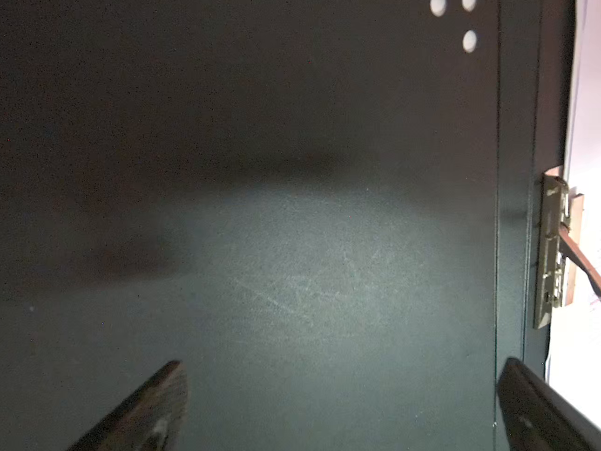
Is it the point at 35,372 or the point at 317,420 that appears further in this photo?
the point at 317,420

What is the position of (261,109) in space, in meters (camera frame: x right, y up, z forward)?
(-0.013, 0.040, 0.113)

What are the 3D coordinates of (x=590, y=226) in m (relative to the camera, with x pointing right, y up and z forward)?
(0.181, -0.001, 0.174)

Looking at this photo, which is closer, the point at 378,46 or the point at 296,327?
the point at 378,46

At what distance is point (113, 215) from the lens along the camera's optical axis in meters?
0.115

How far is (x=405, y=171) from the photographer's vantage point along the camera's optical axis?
0.134 meters

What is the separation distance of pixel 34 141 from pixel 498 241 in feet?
0.655

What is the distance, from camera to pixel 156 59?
10.2cm

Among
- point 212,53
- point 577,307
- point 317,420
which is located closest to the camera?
point 212,53

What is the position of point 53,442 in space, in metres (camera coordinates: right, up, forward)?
(-0.094, -0.077, 0.139)

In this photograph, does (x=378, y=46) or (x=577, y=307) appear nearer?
(x=378, y=46)

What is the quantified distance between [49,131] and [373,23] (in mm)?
112

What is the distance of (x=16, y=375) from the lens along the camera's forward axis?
0.415 ft

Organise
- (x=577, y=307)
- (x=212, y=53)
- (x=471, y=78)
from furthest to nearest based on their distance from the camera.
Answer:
(x=577, y=307) > (x=471, y=78) > (x=212, y=53)

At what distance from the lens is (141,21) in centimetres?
9.8

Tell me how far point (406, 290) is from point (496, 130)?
0.281 ft

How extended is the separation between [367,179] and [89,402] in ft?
0.450

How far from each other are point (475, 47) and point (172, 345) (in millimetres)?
172

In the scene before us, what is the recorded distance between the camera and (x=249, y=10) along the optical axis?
10.2 centimetres

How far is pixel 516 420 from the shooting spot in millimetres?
83

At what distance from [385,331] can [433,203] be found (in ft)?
0.217

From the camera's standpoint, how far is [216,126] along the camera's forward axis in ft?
0.368

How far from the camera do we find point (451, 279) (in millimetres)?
160
